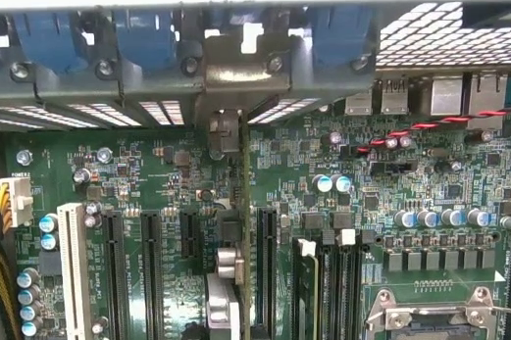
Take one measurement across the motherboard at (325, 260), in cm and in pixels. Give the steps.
Actual size ≈ 27.8 cm
Endpoints: (15, 238), (508, 274)
Size in the image = sqrt((508 - 15)^2 + (274 - 238)^2) = 494 px
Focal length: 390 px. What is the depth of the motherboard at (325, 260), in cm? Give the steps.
Depth = focal length * actual size / size in the image = 390 * 27.8 / 494 = 21.9 cm
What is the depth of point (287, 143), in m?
0.20
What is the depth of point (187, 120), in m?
0.17
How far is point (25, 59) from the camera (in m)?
0.09
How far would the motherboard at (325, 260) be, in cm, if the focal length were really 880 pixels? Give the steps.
Depth = focal length * actual size / size in the image = 880 * 27.8 / 494 = 49.5 cm
